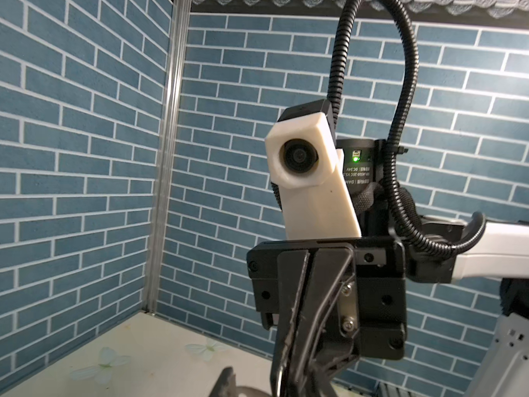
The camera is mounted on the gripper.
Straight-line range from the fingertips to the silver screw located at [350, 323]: 6 centimetres.
